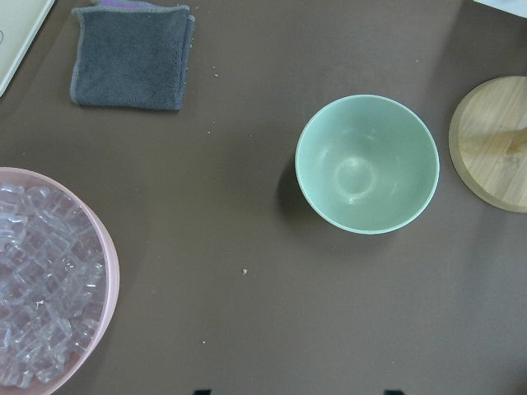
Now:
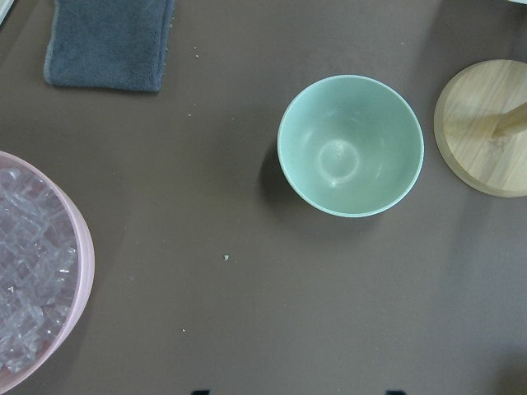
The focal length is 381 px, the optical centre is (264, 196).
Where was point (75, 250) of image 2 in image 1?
[102, 266]
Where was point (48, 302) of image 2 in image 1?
[75, 315]
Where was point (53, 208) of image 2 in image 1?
[81, 225]
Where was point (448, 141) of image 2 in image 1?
[463, 157]
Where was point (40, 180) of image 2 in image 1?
[69, 198]
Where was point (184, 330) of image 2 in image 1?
[203, 342]
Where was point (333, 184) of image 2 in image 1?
[349, 201]
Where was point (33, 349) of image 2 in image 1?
[61, 360]
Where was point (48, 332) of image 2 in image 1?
[76, 344]
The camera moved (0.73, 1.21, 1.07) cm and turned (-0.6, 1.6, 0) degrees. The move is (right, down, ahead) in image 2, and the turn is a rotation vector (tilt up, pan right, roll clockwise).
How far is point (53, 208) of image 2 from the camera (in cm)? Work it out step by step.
In image 1: (81, 225)
Lens distortion: small
Corrected for the turn = (81, 225) rotated by (0.6, -1.6, 0) degrees = (68, 221)
Shift in x = 68 − 53 = 15 px
Pixels from centre = 68 − 264 = -196 px
Depth = (focal length × move right − pixels from centre × move ahead) / shift = (381 × 0.73 − (-196) × 1.07) / 15 = (278.13 − (-209.72)) / 15 = 487.85 / 15 = 32.5 cm
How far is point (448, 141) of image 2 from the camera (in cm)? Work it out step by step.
In image 1: (463, 157)
Lens distortion: small
Corrected for the turn = (463, 157) rotated by (0.6, -1.6, 0) degrees = (450, 154)
Shift in y = 154 − 141 = 13 px
Pixels from centre = 154 − 196 = -42 px
Depth = (focal length × move down − pixels from centre × move ahead) / shift = (381 × 1.21 − (-42) × 1.07) / 13 = (461.01 − (-44.94)) / 13 = 505.95 / 13 = 38.9 cm
